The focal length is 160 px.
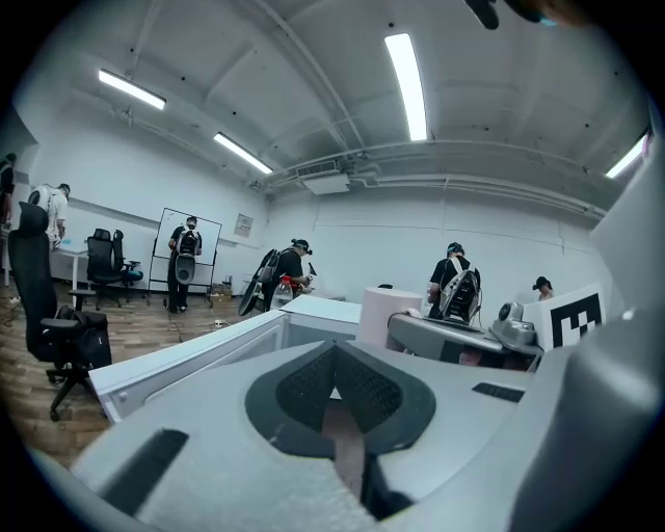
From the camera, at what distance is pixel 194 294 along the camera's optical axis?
280.2 centimetres

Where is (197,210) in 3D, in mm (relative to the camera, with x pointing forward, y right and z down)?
(2667, -2896, -1160)

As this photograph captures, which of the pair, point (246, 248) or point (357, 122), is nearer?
point (357, 122)

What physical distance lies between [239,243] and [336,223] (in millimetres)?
2535

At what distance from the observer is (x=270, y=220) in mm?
4207

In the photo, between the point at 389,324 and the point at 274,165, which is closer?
the point at 389,324

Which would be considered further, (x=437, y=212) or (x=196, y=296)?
(x=196, y=296)

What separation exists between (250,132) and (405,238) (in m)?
3.41

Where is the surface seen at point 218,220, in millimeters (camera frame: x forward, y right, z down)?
(3125, -2656, -1014)

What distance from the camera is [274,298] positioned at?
643mm

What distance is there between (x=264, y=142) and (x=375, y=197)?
8.082 feet

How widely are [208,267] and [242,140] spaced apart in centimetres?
262.5

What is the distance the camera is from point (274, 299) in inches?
25.32

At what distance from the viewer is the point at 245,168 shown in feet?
10.16

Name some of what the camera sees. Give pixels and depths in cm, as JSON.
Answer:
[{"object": "cup", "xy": [390, 313], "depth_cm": 16.7}]

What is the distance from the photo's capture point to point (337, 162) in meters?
2.40

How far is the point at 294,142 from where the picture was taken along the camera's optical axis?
8.238 ft

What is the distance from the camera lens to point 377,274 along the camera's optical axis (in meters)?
2.67
